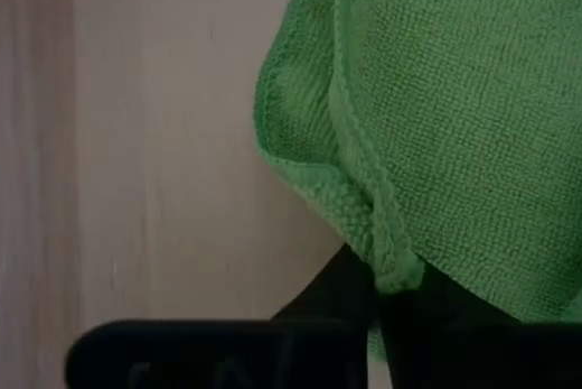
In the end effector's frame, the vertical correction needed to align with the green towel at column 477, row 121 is 3.8 cm up.
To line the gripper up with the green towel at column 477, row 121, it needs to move 2.9 cm right.
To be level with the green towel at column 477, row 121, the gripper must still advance 1.0 cm.
